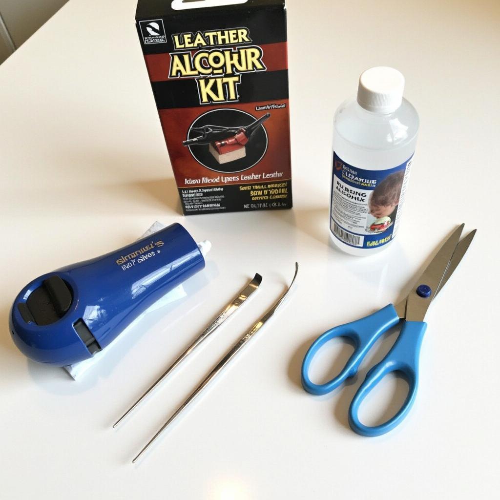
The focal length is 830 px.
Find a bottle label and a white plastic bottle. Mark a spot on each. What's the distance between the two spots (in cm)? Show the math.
Bottle label: at (367, 203), depth: about 63.3 cm
White plastic bottle: at (372, 162), depth: about 63.2 cm
Gap across the image: about 3.2 cm
Depth gap = 63.3 - 63.2 = 0.1 cm
Straight-line distance = sqrt(gap across the image^2 + depth gap^2) = sqrt(3.2^2 + 0.1^2) = 3.2 cm
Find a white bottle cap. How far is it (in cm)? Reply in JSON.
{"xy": [381, 89], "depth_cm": 58.6}
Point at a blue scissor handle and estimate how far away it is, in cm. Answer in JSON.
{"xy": [389, 365], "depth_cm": 60.0}
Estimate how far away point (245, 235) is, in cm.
71.2
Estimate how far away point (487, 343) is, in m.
0.621
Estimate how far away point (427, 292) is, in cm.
63.7
